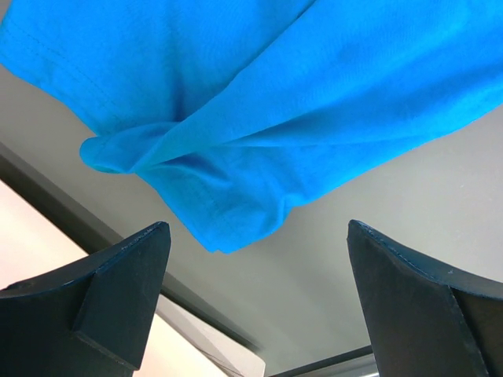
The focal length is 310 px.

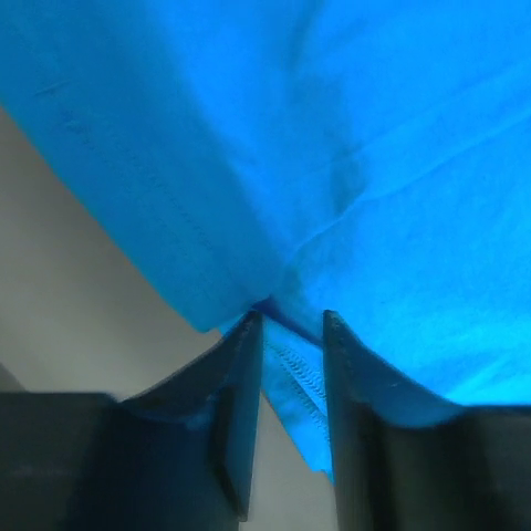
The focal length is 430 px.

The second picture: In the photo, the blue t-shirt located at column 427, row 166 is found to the right of the gripper.
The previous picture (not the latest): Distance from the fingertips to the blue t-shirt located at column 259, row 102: 6.1 centimeters.
